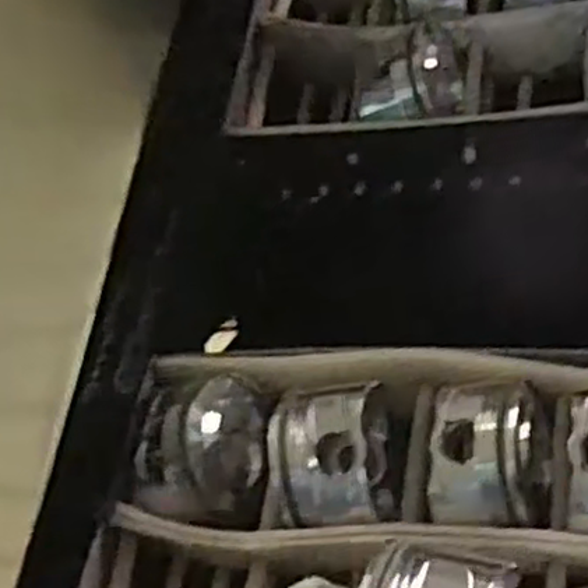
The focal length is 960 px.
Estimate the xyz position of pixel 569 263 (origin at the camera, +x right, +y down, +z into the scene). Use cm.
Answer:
(19.7, -2.3, 68.4)

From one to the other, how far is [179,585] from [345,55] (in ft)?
1.32

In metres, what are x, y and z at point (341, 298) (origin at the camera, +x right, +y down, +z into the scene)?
(0.037, 0.004, 0.745)

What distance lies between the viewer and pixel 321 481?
0.51 metres

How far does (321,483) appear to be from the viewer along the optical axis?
50.9cm

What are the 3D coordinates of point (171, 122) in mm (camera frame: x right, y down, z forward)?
(-80, -113, 695)

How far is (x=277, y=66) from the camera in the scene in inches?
30.02

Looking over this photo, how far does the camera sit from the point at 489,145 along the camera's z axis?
677 millimetres

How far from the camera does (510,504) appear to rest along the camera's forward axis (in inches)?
18.49

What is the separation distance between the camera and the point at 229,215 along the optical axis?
2.362ft

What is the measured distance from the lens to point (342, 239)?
2.389 ft

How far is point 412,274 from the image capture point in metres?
0.73

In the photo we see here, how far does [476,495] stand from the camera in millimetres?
481

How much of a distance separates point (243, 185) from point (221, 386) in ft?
0.63
